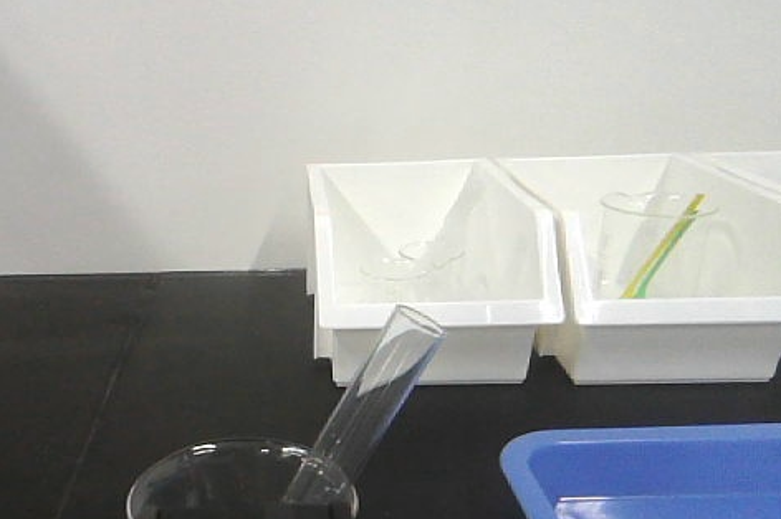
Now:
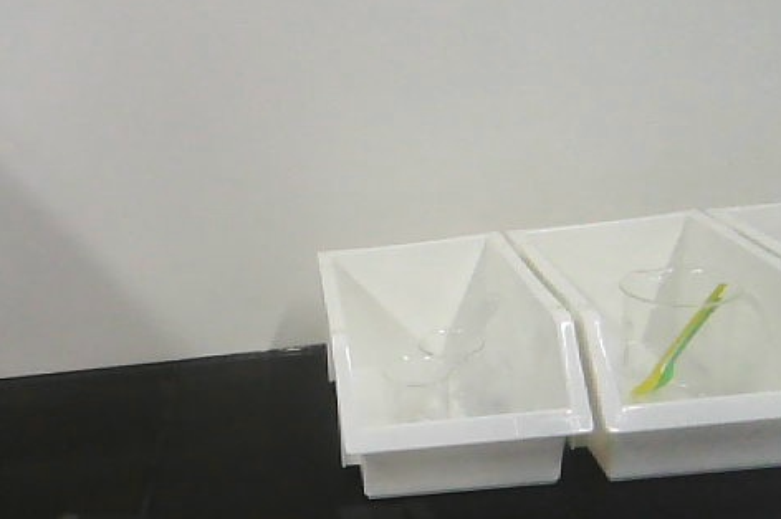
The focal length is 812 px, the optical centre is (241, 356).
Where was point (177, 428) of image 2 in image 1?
[152, 324]
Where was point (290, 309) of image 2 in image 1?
[275, 229]
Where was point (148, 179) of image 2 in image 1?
[144, 79]
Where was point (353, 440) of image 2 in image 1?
[327, 315]
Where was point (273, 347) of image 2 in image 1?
[254, 268]
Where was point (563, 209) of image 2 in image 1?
[552, 147]
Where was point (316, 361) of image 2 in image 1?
[295, 280]
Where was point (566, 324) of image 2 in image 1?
[546, 220]
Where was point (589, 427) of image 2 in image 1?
[560, 317]
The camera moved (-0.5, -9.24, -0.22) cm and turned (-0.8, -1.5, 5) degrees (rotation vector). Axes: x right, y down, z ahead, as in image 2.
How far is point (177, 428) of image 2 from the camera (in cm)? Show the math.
Same point in image 1: (152, 324)
Lens distortion: small
Without the rotation = (152, 324) rotated by (0.8, 1.5, -5) degrees = (170, 320)
Parallax in y = 320 - 428 = -108 px
Pixels from centre = 320 - 356 = -36 px
Depth = (focal length * move down - pixels from centre * move ahead) / parallax = (812 * (-9.24) - (-36) * (-0.22)) / (-108) = (-7502.88 - 7.92) / (-108) = -7510.8 / (-108) = 69.5 cm
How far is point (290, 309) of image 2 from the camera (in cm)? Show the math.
Same point in image 1: (275, 229)
Lens distortion: small
Without the rotation = (275, 229) rotated by (0.8, 1.5, -5) degrees = (285, 214)
Parallax in y = 214 - 309 = -95 px
Pixels from centre = 214 - 356 = -142 px
Depth = (focal length * move down - pixels from centre * move ahead) / parallax = (812 * (-9.24) - (-142) * (-0.22)) / (-95) = (-7502.88 - 31.24) / (-95) = -7534.12 / (-95) = 79.3 cm
